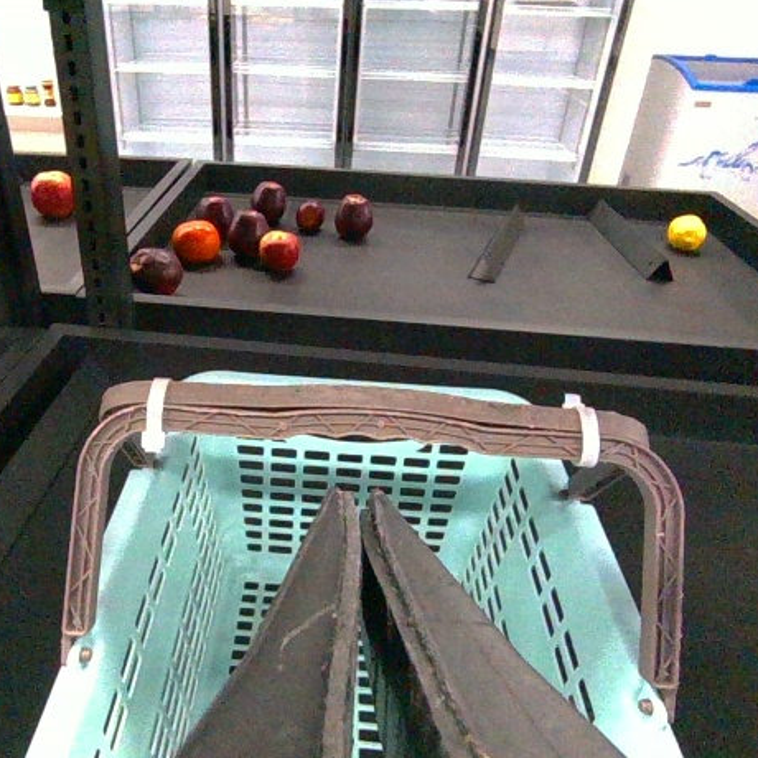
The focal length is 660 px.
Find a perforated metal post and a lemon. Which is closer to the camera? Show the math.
Perforated metal post: pixel (76, 32), depth ≈ 65.3 cm
Lemon: pixel (687, 231), depth ≈ 130.5 cm
Depths: 65.3 < 130.5
Closer: perforated metal post
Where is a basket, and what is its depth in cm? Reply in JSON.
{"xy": [205, 531], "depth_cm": 51.7}
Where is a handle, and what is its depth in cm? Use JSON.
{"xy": [234, 411], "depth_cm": 30.2}
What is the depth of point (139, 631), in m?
0.36
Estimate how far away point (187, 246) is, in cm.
117.6
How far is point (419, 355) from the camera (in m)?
0.91
